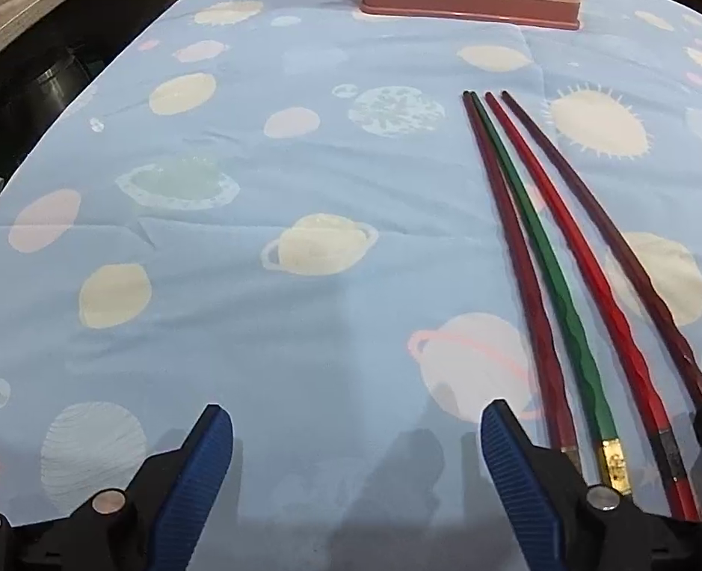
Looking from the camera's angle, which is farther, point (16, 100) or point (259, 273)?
point (16, 100)

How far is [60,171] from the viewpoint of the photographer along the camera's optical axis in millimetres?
232

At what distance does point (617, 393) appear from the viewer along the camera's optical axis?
0.467ft

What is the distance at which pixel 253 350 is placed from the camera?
161 mm

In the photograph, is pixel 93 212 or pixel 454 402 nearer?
pixel 454 402

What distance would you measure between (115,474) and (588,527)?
14.3cm

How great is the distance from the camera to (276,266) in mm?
182

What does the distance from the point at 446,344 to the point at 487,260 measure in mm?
42

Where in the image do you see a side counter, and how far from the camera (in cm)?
(8,7), 30.6 cm

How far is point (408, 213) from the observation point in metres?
0.20

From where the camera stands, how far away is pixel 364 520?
126 millimetres

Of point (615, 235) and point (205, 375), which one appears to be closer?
point (205, 375)

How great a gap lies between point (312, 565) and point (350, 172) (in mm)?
165

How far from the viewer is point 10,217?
213mm

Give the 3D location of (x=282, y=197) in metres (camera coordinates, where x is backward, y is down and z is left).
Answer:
(-0.204, -0.040, 0.031)

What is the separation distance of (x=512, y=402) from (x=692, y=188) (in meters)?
0.17

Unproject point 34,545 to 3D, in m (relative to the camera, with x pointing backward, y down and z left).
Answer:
(-0.062, 0.050, 0.061)

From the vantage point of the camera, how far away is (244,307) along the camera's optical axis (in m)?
0.17
